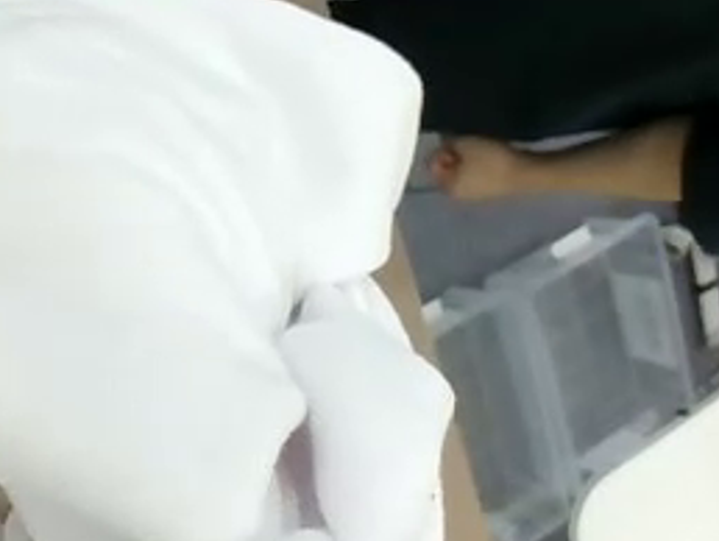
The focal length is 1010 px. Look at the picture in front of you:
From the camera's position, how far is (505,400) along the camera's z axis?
78.47 inches

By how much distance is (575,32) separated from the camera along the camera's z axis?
73.2 cm

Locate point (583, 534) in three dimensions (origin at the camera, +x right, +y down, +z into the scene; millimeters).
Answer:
(230, 265, 986)

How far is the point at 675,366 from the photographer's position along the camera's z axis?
2071 millimetres

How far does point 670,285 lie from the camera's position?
6.526ft

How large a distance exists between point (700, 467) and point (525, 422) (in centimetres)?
95.2

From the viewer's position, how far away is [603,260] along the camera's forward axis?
204.0 cm

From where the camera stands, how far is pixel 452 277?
1930mm

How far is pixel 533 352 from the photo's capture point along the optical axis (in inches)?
75.75

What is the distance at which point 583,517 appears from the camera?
3.222 ft

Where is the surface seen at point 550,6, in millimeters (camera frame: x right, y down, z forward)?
(146, -198, 738)

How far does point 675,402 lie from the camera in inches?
83.45

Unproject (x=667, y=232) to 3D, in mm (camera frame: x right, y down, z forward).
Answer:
(675, -84, 2145)
